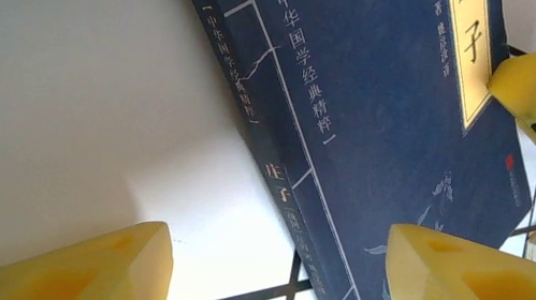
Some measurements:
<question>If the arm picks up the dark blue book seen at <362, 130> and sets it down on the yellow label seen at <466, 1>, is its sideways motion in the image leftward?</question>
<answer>no</answer>
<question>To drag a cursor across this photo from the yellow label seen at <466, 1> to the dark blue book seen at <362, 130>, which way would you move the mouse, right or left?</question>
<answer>left</answer>
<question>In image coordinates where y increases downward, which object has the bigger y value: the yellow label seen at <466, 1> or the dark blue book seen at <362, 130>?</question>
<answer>the dark blue book</answer>
